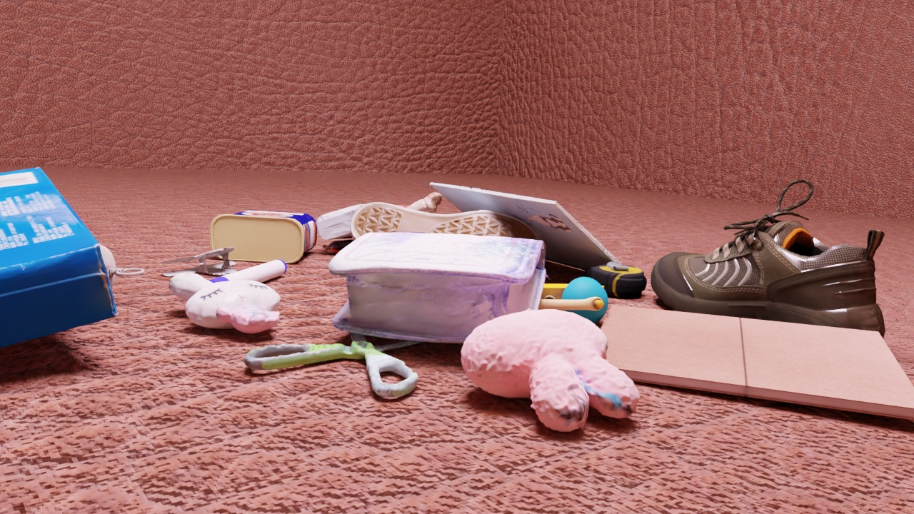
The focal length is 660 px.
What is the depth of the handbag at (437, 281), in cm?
53.1
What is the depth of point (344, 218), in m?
0.95
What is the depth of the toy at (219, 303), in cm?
54.8
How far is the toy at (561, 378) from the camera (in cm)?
41.5
